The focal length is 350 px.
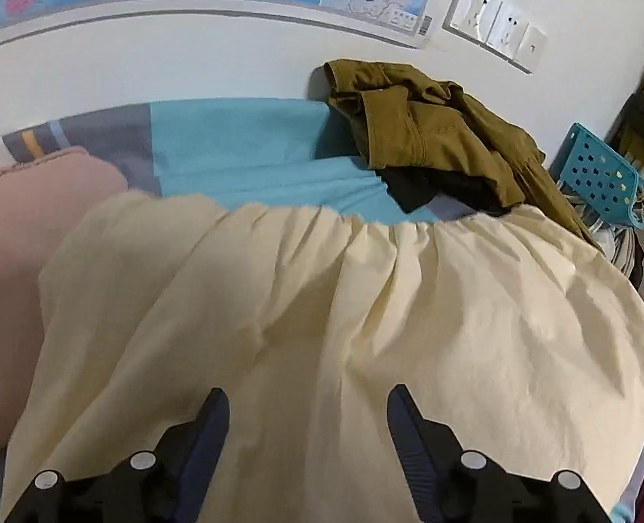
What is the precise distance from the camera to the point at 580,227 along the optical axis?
14.87 inches

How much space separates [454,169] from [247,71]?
23.1 cm

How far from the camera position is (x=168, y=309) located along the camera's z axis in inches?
4.31

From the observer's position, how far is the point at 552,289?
0.219m

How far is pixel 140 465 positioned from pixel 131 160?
0.296 m

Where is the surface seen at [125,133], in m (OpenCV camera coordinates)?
(-0.179, -0.125, 0.271)

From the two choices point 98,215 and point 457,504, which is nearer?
point 457,504

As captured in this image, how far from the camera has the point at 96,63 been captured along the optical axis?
0.225 m

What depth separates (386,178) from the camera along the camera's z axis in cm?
34.0

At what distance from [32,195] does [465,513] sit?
10.27 inches

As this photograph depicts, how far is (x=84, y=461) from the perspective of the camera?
72 millimetres

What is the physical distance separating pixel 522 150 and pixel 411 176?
162 mm

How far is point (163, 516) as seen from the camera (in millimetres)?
54

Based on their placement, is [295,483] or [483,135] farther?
[483,135]

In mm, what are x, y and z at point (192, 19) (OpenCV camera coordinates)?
(-112, -226, 245)

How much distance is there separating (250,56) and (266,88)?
43 mm

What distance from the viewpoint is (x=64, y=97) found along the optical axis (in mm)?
226

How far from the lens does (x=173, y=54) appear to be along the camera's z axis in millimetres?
261

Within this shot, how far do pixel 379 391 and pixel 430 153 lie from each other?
26.6 centimetres

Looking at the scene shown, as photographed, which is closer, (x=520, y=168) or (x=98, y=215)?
(x=98, y=215)

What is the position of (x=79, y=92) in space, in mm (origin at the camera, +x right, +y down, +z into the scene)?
(-215, -164, 233)

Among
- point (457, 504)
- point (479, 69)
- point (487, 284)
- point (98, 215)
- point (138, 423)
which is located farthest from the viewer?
point (479, 69)

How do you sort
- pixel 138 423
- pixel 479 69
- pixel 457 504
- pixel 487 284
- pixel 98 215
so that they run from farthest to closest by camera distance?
pixel 479 69 → pixel 487 284 → pixel 98 215 → pixel 138 423 → pixel 457 504
